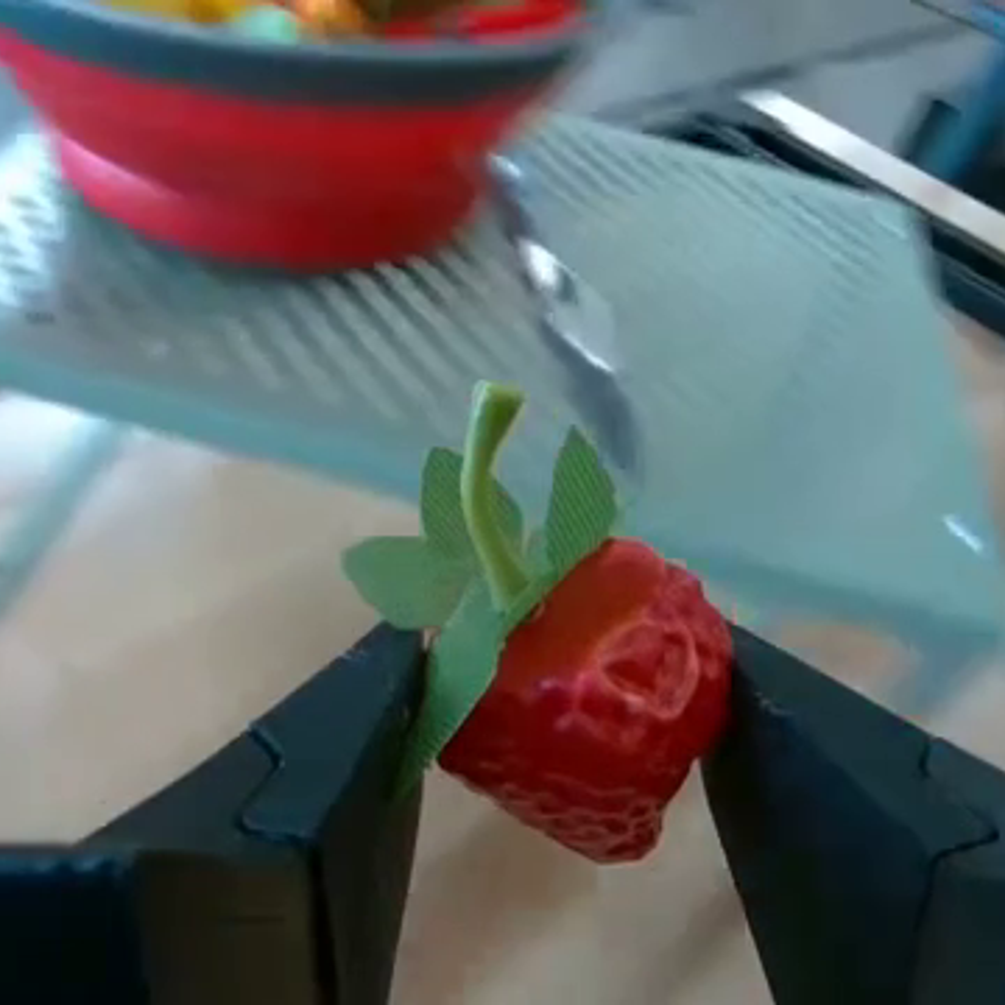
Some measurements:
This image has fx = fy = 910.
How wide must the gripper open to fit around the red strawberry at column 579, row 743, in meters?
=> 0.022 m.
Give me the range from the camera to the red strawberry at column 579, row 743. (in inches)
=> 3.4 in.
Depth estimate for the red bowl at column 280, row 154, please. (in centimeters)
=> 21.4 cm.
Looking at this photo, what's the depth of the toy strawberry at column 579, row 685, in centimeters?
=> 8.4 cm.
